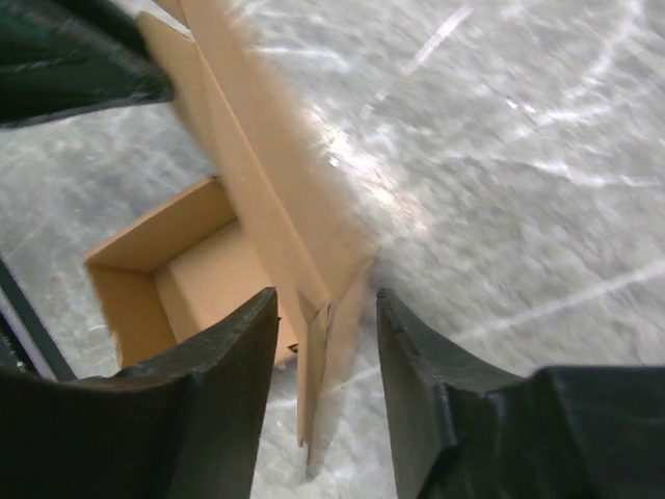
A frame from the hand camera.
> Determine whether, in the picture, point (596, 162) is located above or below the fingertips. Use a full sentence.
Point (596, 162) appears above the fingertips in the picture.
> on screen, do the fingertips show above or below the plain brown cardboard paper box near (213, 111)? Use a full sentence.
The fingertips appear below the plain brown cardboard paper box near (213, 111) in the picture.
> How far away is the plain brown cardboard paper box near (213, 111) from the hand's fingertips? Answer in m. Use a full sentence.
From the end effector fingertips to the plain brown cardboard paper box near (213, 111) it is 0.096 meters.
